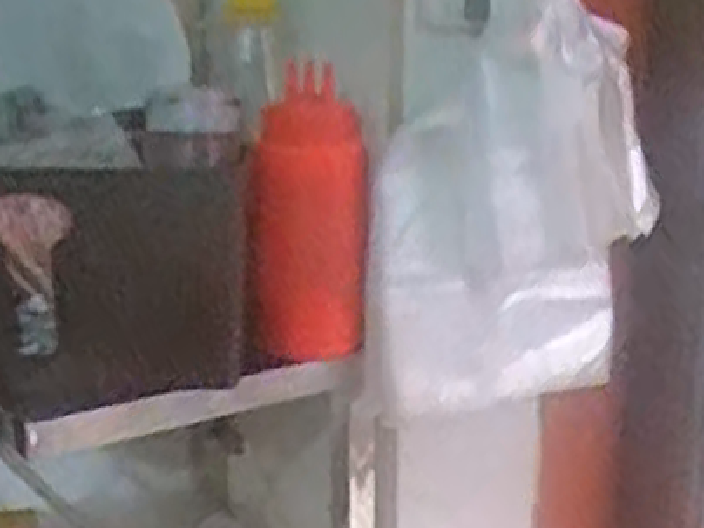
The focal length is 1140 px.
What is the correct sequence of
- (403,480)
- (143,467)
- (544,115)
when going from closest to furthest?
(544,115) → (403,480) → (143,467)

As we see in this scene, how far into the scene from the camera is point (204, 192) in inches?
26.17

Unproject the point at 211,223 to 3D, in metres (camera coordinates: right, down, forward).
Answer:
(-0.082, -0.024, 0.672)

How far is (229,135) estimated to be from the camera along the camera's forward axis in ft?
2.214

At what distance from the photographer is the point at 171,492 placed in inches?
34.90

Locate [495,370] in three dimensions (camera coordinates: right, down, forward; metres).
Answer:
(0.095, 0.070, 0.743)

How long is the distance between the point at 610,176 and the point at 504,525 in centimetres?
26.2

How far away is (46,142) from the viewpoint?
0.680m

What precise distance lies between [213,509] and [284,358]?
0.237m

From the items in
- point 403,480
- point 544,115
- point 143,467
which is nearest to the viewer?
point 544,115

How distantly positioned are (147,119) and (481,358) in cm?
25.8

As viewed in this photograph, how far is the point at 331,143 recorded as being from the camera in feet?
2.287

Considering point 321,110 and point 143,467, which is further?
point 143,467

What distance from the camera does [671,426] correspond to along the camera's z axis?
0.861 metres

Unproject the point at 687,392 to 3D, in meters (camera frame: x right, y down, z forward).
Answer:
(0.254, 0.098, 0.847)

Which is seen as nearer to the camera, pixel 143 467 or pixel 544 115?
pixel 544 115

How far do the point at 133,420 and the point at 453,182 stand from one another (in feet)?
0.775

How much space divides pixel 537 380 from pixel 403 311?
0.409 ft

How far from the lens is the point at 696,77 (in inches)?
31.07

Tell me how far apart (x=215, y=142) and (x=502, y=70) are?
0.571 feet

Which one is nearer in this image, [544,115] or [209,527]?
[544,115]

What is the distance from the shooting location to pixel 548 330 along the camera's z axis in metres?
0.769

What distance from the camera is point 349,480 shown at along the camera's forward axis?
0.748m
